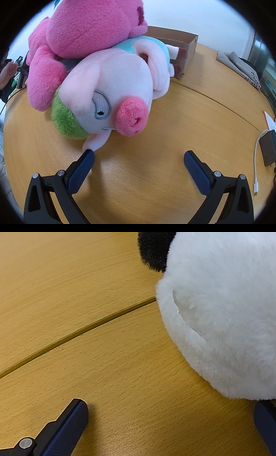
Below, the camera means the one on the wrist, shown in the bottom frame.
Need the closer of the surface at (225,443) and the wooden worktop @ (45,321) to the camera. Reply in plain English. Looking at the surface at (225,443) and the wooden worktop @ (45,321), the camera sits closer to the surface at (225,443).
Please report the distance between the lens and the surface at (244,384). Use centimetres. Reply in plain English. The camera sees the surface at (244,384) at a depth of 7.3cm.
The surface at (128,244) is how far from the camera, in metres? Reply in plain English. Seen from the camera, the surface at (128,244) lies at a depth of 0.233m.
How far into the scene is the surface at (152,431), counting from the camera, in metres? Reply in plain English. The z-distance from the camera to the surface at (152,431) is 0.102m.
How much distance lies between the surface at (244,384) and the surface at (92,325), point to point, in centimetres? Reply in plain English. The Euclidean distance from the surface at (244,384) to the surface at (92,325) measures 11.9cm.
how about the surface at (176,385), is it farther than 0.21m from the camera nope
